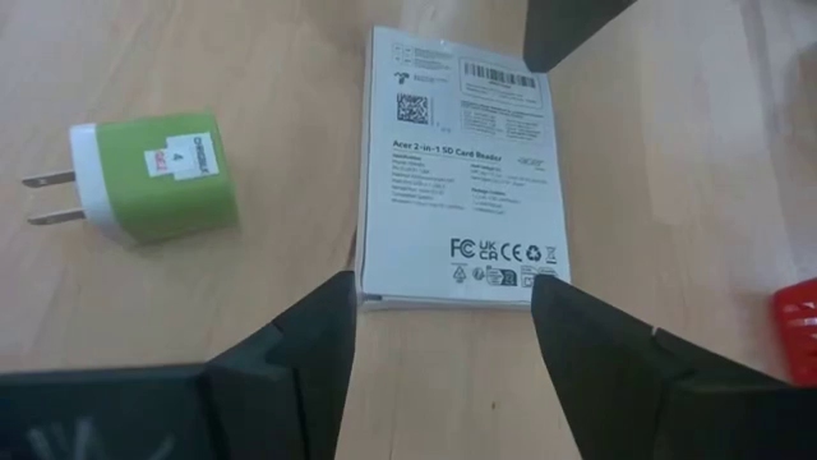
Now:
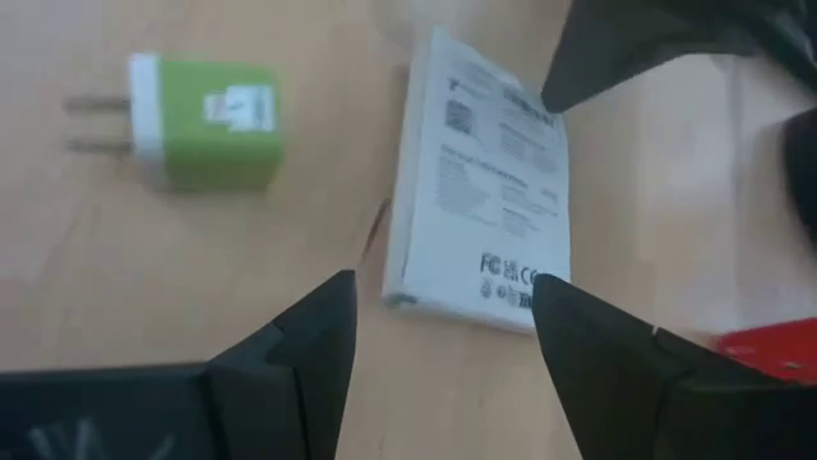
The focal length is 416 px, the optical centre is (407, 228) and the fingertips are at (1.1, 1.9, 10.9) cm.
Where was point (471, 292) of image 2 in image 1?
[443, 280]
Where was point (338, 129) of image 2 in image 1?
[301, 151]
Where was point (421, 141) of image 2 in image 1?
[370, 144]
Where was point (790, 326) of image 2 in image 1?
out of view
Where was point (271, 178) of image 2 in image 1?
[235, 215]
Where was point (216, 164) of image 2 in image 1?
[171, 214]
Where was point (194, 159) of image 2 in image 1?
[147, 213]
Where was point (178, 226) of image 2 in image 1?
[157, 277]
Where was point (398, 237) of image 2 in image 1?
[360, 241]
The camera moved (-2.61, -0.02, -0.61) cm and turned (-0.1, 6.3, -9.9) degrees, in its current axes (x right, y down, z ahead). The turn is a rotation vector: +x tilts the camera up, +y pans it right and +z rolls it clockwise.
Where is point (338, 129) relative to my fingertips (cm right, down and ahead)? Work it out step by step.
In image 1: (301, 151)
Lens distortion: small
With the camera's turn undone = (301, 151) rotated by (0.1, -6.3, 9.9) degrees = (267, 126)
Parallax in x = 267 − 338 = -71 px
Pixels from centre = 267 − 407 = -140 px
Depth = (focal length × move right − pixels from centre × move ahead) / parallax = (416 × (-2.61) − (-140) × (-0.61)) / (-71) = (-1085.76 − 85.4) / (-71) = -1171.16 / (-71) = 16.5 cm
Right of the camera = (x − centre x) × depth / focal length = (338 − 407) × 16.5 / 416 = -2.7 cm
Down from the camera = (y − centre y) × depth / focal length = (129 − 228) × 16.5 / 416 = -3.9 cm
From the fingertips = (right, down, depth) − fingertips = (-2.7, -3.9, 16.5) − (1.1, 1.9, 10.9) = (-3.8, -5.8, 5.6) cm
Would the fingertips close on that exact spot? no
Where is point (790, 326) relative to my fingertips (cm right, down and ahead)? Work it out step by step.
In image 1: out of view, so can't triangulate
Depth ≈ 20.2 cm
Right of the camera ≈ 18.8 cm
Down from the camera ≈ 4.8 cm
From the fingertips = (right, down, depth) − fingertips = (18.8, 4.8, 20.2) − (1.1, 1.9, 10.9) = (17.7, 2.9, 9.3) cm
Would the fingertips close on that exact spot? no
